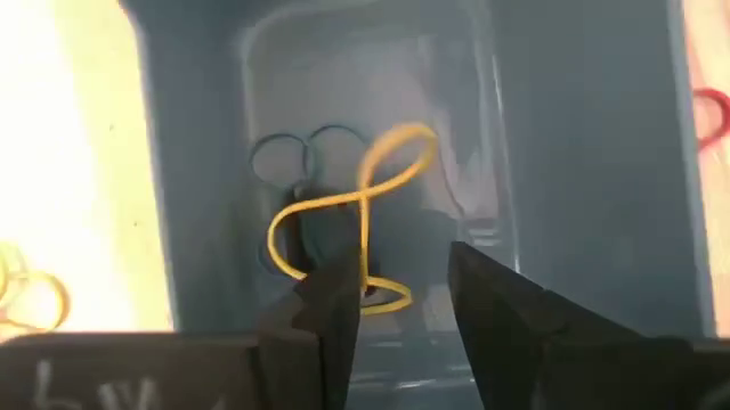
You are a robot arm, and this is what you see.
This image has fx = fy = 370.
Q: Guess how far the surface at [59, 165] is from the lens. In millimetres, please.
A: 172mm.
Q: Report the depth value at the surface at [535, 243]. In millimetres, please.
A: 145mm.
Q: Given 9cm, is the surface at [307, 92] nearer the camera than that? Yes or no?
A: No.
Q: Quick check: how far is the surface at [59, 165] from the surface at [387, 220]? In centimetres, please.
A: 15.6cm.
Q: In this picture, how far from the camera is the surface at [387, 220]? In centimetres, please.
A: 15.7cm.
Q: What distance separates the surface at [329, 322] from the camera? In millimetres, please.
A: 69mm.
